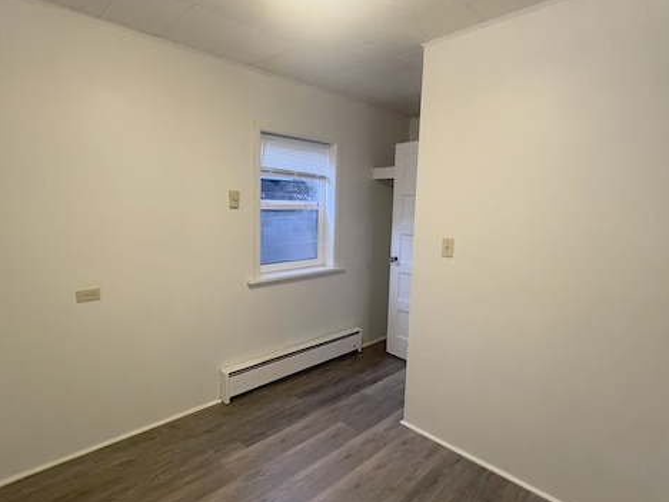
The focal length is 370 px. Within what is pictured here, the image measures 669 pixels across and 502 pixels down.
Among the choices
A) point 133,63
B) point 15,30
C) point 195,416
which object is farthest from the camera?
point 195,416

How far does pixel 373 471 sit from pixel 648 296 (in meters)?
1.58

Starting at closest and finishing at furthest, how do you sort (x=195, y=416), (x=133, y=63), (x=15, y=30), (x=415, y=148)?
(x=15, y=30)
(x=133, y=63)
(x=195, y=416)
(x=415, y=148)

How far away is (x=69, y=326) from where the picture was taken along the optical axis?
1.99 m

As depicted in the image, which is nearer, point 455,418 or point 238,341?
point 455,418

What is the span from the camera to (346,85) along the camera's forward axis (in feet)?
9.84

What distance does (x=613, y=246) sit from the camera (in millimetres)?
1722

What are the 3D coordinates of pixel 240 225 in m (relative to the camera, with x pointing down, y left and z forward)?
(-0.19, 0.69, 2.72)

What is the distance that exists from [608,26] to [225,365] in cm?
290

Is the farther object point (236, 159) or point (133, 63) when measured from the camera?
point (236, 159)

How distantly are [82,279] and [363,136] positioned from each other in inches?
103

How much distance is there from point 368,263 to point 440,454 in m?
1.94

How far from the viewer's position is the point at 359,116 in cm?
350

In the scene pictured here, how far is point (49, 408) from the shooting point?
1.95 metres

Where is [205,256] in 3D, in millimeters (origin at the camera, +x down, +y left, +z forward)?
(39, 899, 2545)

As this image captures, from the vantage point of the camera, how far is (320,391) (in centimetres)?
294

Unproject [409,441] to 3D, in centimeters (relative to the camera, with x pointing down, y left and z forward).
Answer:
(120, -47, 238)

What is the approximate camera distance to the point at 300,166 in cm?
322

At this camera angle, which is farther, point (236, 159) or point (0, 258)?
point (236, 159)

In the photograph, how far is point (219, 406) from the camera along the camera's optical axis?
2.66m

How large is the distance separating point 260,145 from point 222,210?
607 mm

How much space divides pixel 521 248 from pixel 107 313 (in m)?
2.33

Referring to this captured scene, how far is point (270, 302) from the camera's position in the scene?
3005mm
